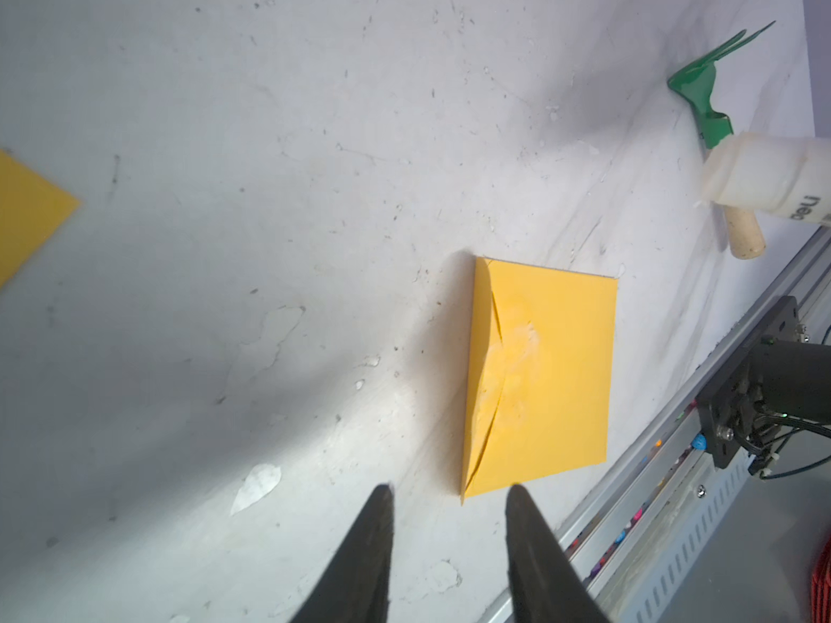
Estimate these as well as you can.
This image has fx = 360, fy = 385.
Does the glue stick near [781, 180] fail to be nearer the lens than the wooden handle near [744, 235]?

No

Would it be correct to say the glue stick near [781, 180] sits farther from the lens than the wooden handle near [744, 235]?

No

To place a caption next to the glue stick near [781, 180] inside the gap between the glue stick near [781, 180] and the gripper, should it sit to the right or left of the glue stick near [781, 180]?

Left

